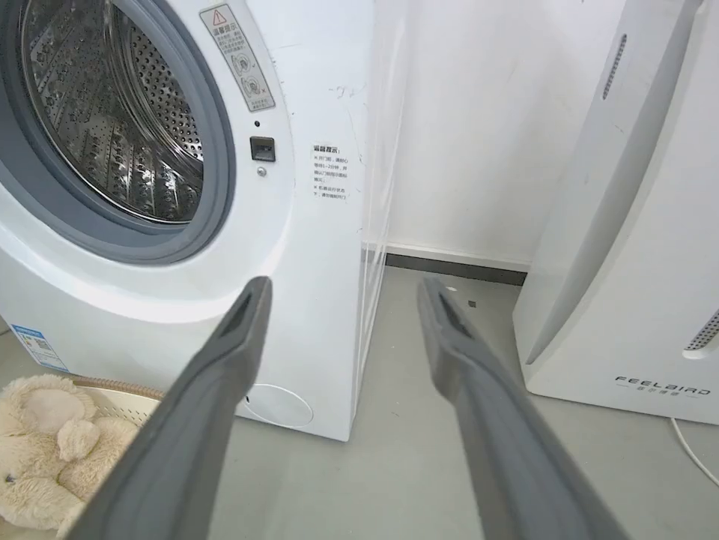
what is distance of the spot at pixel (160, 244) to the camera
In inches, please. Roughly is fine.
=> I'd say 17 inches.
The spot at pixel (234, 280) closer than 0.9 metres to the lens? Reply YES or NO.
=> YES.
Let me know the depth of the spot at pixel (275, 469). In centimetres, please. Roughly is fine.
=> Looks like 57 centimetres.
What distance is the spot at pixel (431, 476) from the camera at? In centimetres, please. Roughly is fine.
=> Depth: 57 centimetres.
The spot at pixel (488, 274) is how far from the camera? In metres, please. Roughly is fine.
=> About 0.94 metres from the camera.
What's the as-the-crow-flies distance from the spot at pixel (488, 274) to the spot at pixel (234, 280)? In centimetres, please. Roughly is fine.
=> Looks like 69 centimetres.
